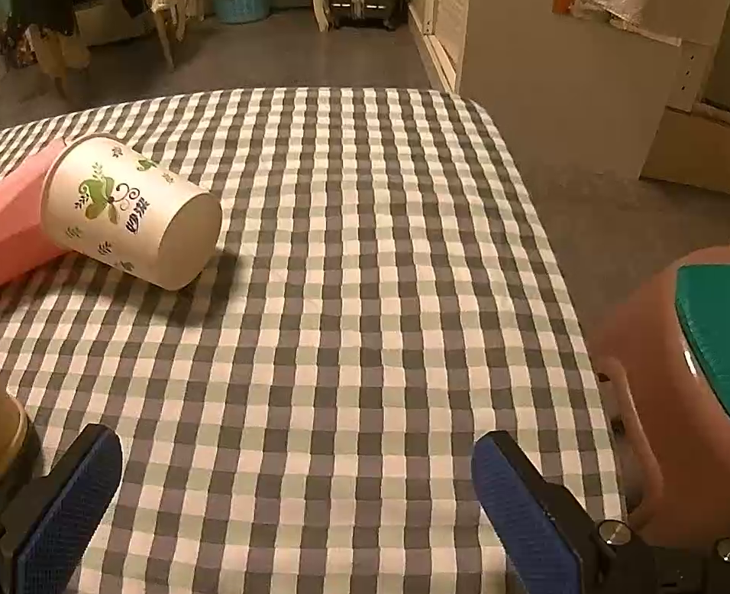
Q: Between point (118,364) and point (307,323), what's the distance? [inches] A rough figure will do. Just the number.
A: 4
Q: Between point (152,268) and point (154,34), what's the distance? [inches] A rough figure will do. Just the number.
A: 94
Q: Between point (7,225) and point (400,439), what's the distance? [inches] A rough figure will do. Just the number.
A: 9
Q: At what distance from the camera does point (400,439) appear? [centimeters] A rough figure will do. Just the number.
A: 18
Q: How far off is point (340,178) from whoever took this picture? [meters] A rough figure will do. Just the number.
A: 0.29
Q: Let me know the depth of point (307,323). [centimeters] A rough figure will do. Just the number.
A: 22
